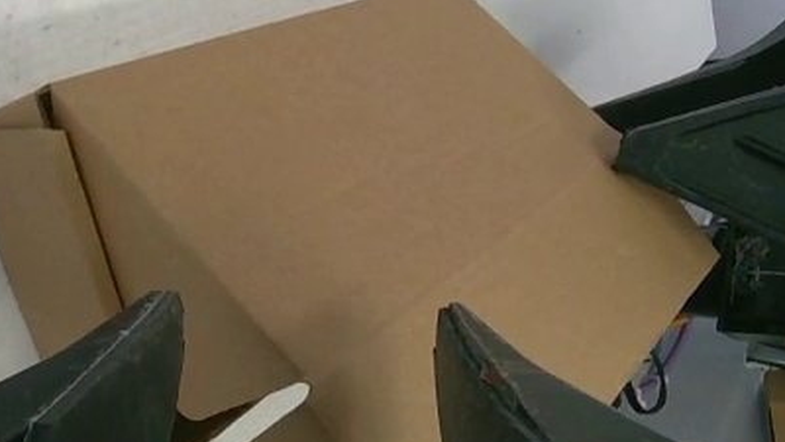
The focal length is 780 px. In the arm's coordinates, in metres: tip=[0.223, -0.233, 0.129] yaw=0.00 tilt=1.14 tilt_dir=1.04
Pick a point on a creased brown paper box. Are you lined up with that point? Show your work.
Creased brown paper box: pixel (332, 173)
Spot straight below the gripper: (255, 310)
Gap right in the picture ≈ 0.036 m
Gap up in the picture ≈ 0.031 m
Picture right, in the arm's axes = (cos(yaw), sin(yaw)) = (cos(0.00), sin(0.00)) = (1.000, 0.000)
Picture up, in the arm's axes = (-sin(yaw), cos(yaw)) = (0.000, 1.000)
Move = gap right * picture right + gap up * picture up = 0.036 * (1.000, 0.000) + 0.031 * (0.000, 1.000) = (0.036, 0.031) m
Goal = tip + move = (0.223, -0.233) + (0.036, 0.031) = (0.259, -0.202) m
Distance to move = sqrt(0.036^2 + 0.031^2) = 0.048 m
Lined up (within 0.02 m)? 0.048 >= 0.02, so no
